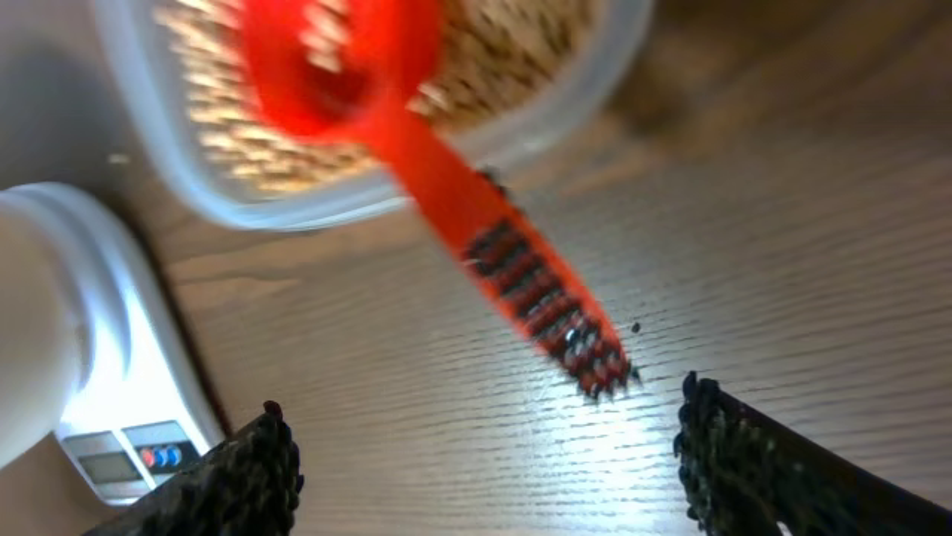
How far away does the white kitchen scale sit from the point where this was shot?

29.5 centimetres

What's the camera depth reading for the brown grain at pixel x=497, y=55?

14.3 centimetres

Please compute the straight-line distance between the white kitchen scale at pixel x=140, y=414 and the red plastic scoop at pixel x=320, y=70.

26.3 centimetres

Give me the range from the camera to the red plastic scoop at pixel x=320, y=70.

15.1 centimetres

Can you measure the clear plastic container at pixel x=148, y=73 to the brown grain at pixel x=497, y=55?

11.7 centimetres

